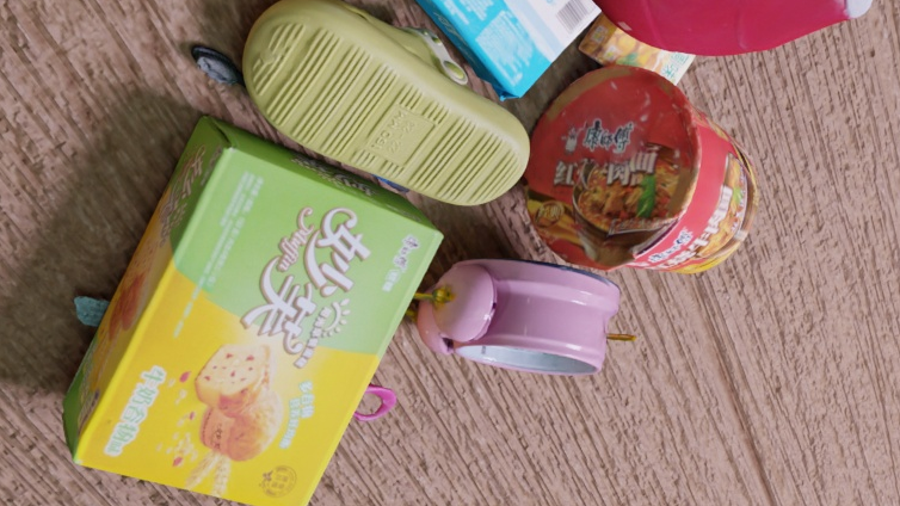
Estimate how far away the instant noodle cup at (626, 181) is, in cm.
75.2
